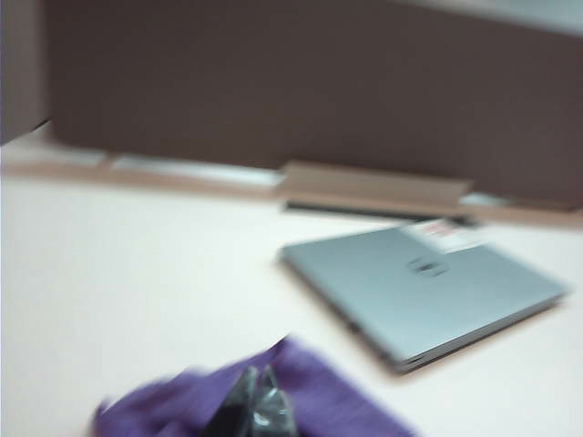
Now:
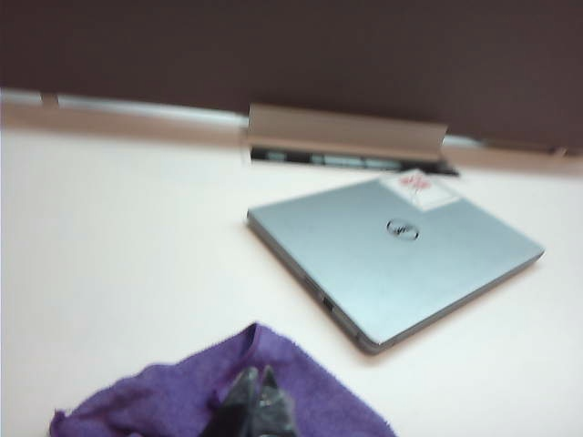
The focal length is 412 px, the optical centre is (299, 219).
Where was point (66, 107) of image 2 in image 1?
[119, 169]
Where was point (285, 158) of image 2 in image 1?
[314, 210]
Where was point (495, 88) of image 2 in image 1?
[510, 147]
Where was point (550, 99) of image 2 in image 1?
[567, 157]
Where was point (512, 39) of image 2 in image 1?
[522, 103]
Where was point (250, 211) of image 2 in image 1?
[284, 248]
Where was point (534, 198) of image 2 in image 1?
[559, 247]
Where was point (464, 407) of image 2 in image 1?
[493, 425]
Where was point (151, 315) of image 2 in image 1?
[190, 330]
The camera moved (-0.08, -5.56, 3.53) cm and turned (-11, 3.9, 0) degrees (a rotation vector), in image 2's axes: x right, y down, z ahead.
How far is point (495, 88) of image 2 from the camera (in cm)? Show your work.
Match in image 1: (510, 147)
Lens distortion: small
Corrected for the turn = (510, 147) rotated by (11, -3.9, 0) degrees = (486, 65)
Disparity in y = 65 − 88 = -23 px
Pixels from centre = 65 − 219 = -154 px
Depth = (focal length × move down − pixels from centre × move ahead) / disparity = (412 × (-5.56) − (-154) × 3.53) / (-23) = (-2290.72 − (-543.62)) / (-23) = -1747.1 / (-23) = 76.0 cm
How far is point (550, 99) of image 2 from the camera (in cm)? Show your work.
Match in image 1: (567, 157)
Lens distortion: small
Corrected for the turn = (567, 157) rotated by (11, -3.9, 0) degrees = (540, 77)
Disparity in y = 77 − 99 = -22 px
Pixels from centre = 77 − 219 = -142 px
Depth = (focal length × move down − pixels from centre × move ahead) / disparity = (412 × (-5.56) − (-142) × 3.53) / (-22) = (-2290.72 − (-501.26)) / (-22) = -1789.46 / (-22) = 81.3 cm
